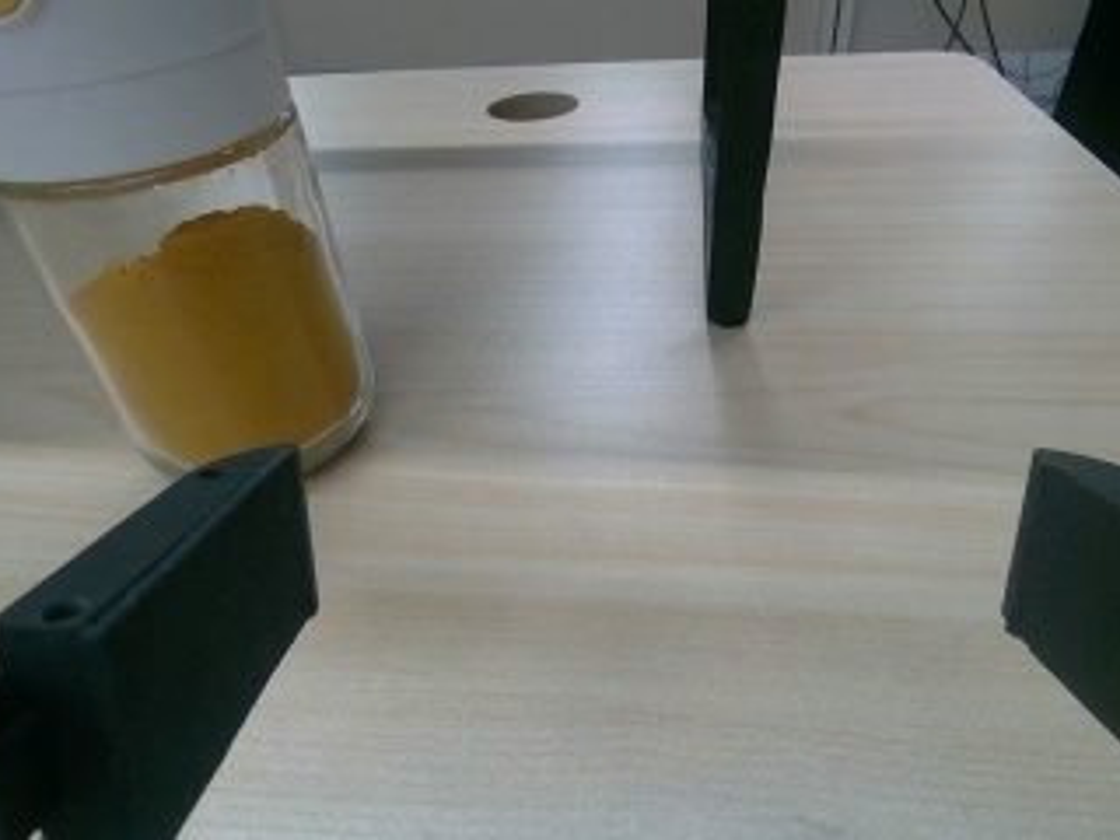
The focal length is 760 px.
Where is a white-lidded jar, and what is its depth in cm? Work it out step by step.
Position in the image: (145, 211)
Opposite edges: (39, 267), (294, 109)
Span in the image = √((294 - 39)² + (267 - 109)²) = 300 px
Actual span ≈ 5.7 cm
Depth = focal length · actual span / span in the image = 760 · 5.7 / 300 = 14.4 cm
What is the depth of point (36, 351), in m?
0.24
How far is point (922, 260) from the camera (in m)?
0.25
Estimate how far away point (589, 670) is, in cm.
14.1
